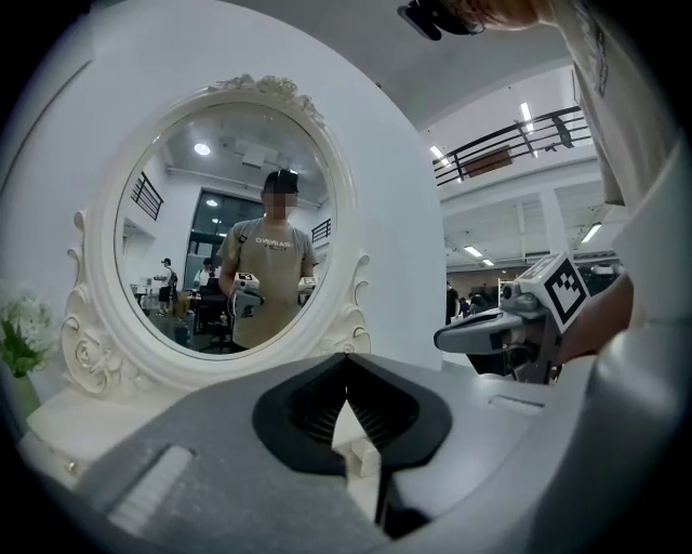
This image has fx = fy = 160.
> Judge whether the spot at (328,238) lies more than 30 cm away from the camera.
Yep.
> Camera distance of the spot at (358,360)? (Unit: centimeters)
Approximately 9.5 cm.
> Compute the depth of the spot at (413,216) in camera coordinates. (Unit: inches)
Approximately 24.4 in.
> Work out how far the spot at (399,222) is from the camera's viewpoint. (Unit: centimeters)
Approximately 54.9 cm.
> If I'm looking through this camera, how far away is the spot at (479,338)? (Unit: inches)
Approximately 5.5 in.
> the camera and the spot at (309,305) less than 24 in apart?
Yep.
